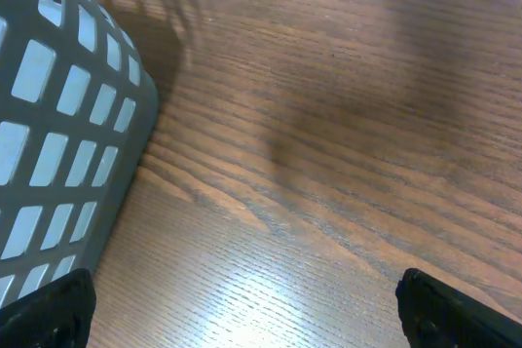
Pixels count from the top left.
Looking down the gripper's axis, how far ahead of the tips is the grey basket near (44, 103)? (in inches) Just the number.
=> 2.1
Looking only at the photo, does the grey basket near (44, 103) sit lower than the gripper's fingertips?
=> no
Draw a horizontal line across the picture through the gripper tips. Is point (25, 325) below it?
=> yes
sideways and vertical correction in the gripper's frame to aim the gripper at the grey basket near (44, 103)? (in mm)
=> left: 78 and up: 43
